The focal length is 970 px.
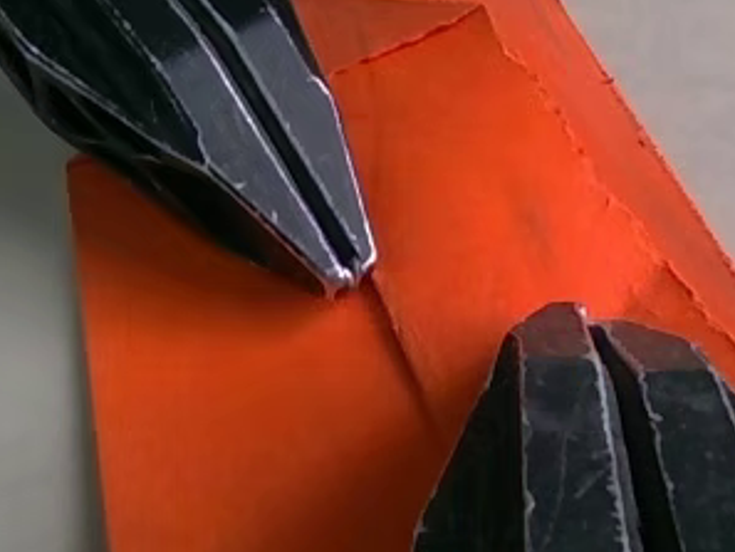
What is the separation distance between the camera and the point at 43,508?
104 millimetres

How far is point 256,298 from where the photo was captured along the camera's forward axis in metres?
0.12

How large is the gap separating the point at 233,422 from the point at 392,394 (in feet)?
0.05

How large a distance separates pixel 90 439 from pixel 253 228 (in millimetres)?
28

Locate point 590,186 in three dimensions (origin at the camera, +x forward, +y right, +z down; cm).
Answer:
(11.7, 2.8, -1.1)

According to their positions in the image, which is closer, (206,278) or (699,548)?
(699,548)

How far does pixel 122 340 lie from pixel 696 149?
74 mm

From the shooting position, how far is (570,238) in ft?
0.37

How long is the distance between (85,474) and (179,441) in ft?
0.03

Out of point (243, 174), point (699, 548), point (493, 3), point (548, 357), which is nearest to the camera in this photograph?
point (699, 548)

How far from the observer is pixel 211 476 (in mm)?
101

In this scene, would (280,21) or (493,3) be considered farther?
(493,3)

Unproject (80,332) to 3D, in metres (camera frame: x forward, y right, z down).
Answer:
(0.117, -0.032, 0.006)

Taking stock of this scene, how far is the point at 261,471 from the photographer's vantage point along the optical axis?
10.1 cm

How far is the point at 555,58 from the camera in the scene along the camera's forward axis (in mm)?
133

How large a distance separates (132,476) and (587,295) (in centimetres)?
5.2

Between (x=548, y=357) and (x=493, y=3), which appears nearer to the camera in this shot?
(x=548, y=357)

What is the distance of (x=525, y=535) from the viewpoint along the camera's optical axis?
0.06 meters

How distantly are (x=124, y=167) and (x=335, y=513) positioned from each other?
4.9 centimetres

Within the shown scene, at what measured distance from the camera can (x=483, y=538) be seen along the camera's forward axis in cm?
6.5

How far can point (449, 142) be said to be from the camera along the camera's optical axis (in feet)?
0.41

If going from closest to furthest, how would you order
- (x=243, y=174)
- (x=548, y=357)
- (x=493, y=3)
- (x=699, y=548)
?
(x=699, y=548) < (x=548, y=357) < (x=243, y=174) < (x=493, y=3)

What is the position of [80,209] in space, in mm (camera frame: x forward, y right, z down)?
(127, -35, -8)
